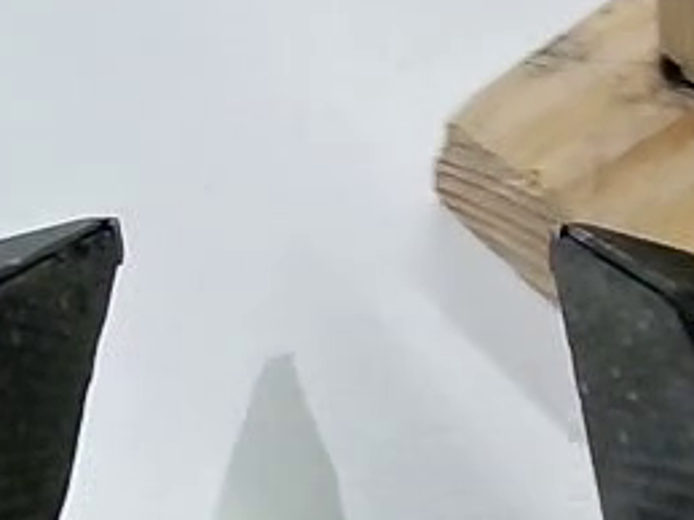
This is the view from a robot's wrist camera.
What's the distance to the spot at (440,328) from the camera position, in cm?
Answer: 12.8
how far away is the spot at (293,373) from the spot at (178,167)
Report lengths in cm.
Answer: 4.4
Does the spot at (89,363) lie beyond 4cm of the camera?
Answer: Yes.
Please report the distance between the lens and the spot at (293,373). Report lengths in cm.
Answer: 12.6
how far between the spot at (478,376) and the spot at (480,296)
Report lengths in cm.
Answer: 1.3
Which sits closer to the camera, the spot at (371,443) or the spot at (178,167), in this frame?
Answer: spot at (371,443)
Compute the depth of the spot at (478,376) in camera coordinates. Report lengths in cm.
Answer: 12.4
